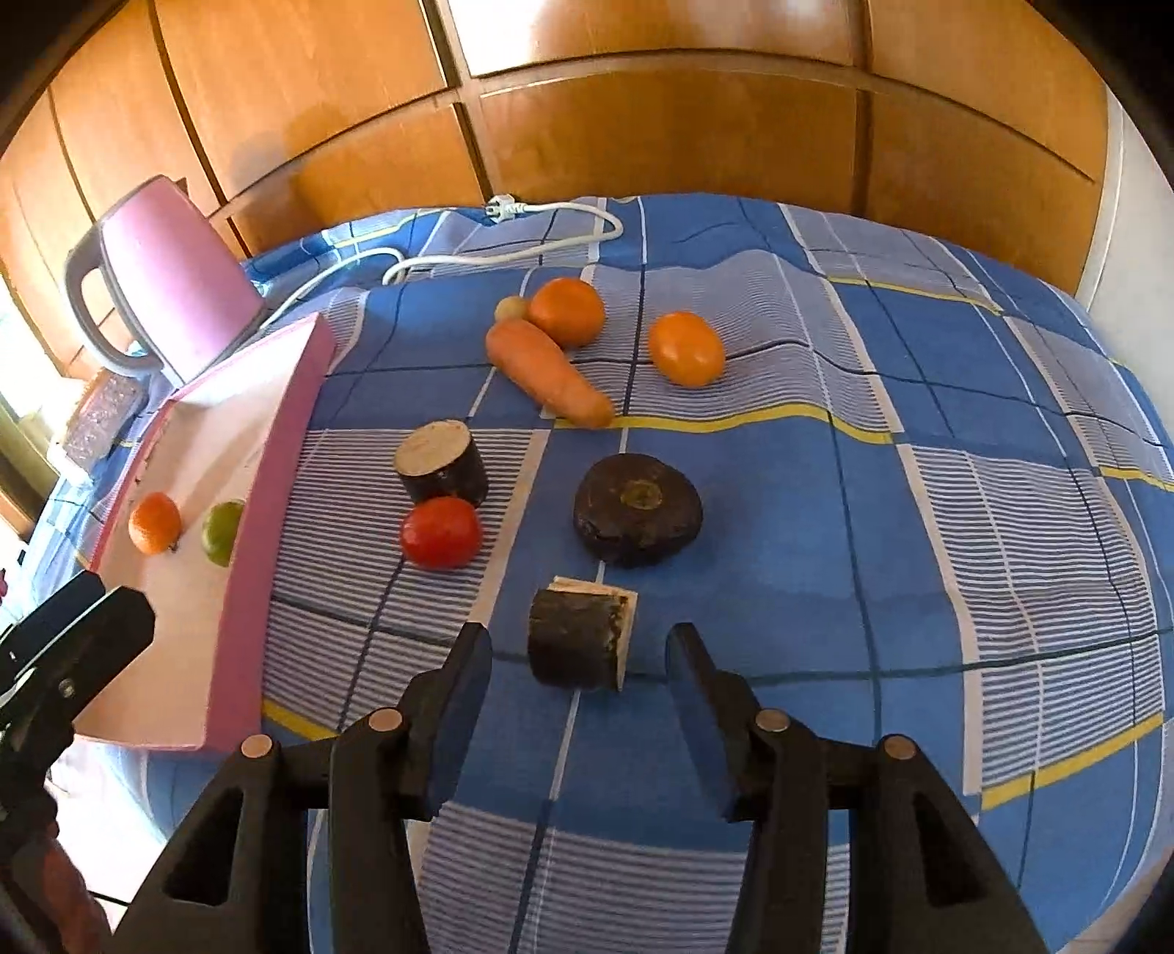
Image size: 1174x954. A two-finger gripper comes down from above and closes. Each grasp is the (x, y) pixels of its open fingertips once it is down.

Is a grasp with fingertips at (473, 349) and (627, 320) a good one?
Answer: Yes

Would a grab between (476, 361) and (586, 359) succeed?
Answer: Yes

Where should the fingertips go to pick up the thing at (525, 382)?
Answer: [[468, 377], [590, 357]]

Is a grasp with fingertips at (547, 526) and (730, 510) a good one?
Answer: Yes

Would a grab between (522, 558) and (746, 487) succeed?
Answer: Yes

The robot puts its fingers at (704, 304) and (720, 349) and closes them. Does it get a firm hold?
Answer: No

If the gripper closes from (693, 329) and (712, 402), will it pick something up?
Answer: Yes

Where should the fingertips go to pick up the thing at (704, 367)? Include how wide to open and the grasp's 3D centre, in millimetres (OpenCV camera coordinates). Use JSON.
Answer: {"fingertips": [[627, 362], [745, 365]], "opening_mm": 57, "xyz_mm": [52, -71, 202]}

